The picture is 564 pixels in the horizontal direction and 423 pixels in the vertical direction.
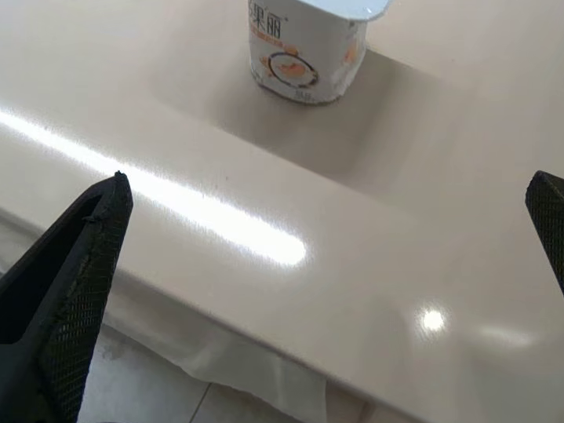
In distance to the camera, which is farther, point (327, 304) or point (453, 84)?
point (453, 84)

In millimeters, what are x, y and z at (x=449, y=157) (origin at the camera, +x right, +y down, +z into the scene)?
(67, -22, 202)

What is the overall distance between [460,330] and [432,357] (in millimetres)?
14

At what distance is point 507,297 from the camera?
0.18 meters

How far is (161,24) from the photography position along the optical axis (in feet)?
0.75

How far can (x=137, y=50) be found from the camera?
0.22m

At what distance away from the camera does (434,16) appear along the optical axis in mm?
234

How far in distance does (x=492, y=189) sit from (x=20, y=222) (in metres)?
0.18

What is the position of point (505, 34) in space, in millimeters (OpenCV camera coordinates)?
(102, -81, 230)

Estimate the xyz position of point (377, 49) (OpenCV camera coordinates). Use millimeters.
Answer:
(42, -71, 225)

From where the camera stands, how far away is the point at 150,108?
0.21 metres

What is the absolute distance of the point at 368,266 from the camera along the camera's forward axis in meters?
0.18

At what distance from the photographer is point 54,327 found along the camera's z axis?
0.258 feet

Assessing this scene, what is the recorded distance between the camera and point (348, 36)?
0.17m

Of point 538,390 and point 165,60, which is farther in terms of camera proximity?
point 165,60

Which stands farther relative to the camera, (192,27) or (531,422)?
(192,27)

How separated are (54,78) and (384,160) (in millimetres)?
141

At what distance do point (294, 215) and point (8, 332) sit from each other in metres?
0.12

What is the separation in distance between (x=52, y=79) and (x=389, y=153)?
0.469ft

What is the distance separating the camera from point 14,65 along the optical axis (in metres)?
0.22

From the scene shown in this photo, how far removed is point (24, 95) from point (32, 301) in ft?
0.50
